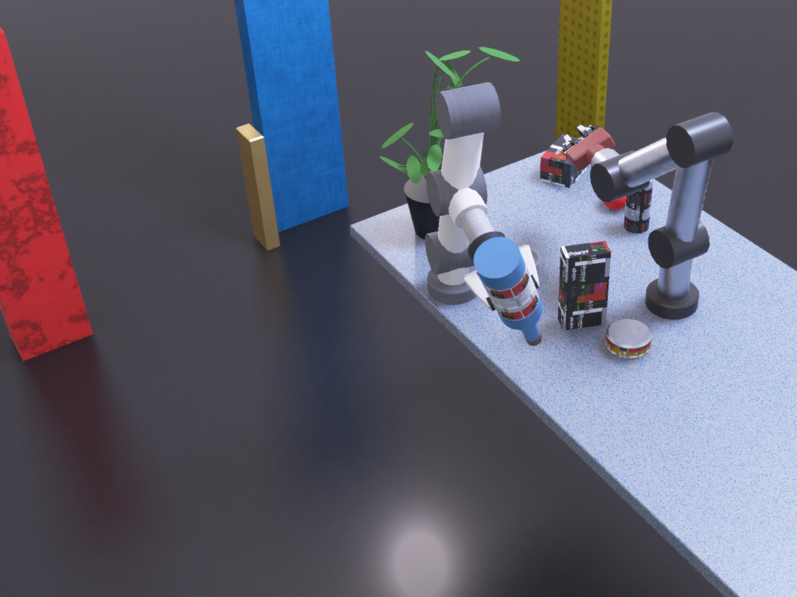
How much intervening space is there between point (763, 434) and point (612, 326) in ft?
1.137

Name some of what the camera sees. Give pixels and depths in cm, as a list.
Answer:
- box (584, 284): 212.7 cm
- can (638, 211): 238.6 cm

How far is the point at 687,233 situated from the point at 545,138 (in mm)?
2179

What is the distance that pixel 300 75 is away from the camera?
11.640ft

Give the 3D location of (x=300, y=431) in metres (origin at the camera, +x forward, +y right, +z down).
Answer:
(3.073, -0.266, 0.361)

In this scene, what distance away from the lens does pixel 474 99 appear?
190.2cm

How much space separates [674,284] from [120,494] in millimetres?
1558

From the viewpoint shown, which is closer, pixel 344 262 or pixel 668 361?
pixel 668 361

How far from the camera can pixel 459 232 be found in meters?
2.160

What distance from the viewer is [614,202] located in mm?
2473

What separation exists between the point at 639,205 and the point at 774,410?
574 millimetres

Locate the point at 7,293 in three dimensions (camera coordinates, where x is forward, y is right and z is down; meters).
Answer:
(3.222, -1.115, -0.014)

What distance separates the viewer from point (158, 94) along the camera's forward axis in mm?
4673

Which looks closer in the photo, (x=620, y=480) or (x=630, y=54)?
(x=620, y=480)

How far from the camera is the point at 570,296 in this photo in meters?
2.140

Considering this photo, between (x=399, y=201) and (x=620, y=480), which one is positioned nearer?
(x=620, y=480)

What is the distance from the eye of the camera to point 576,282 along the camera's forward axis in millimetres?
2121

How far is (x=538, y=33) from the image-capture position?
491.5cm
